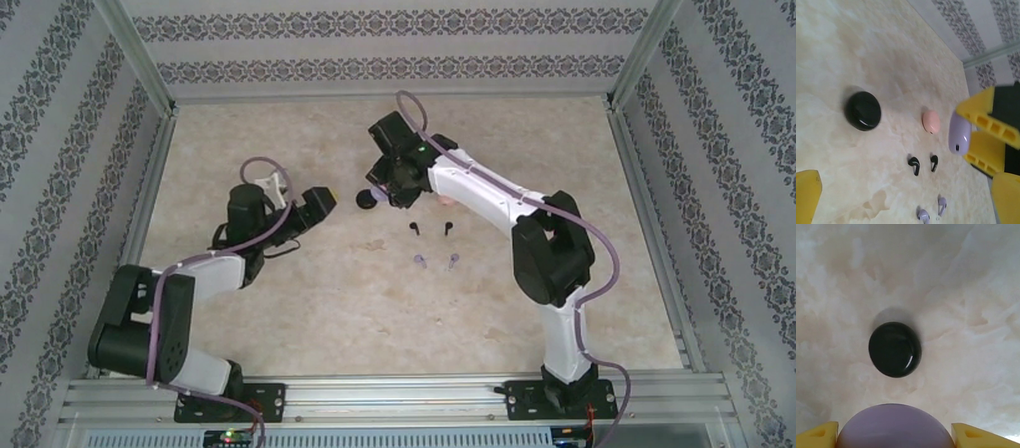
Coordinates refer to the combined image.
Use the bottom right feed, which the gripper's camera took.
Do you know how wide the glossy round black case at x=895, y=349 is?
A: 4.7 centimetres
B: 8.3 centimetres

A

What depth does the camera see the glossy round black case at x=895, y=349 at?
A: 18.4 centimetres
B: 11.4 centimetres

A

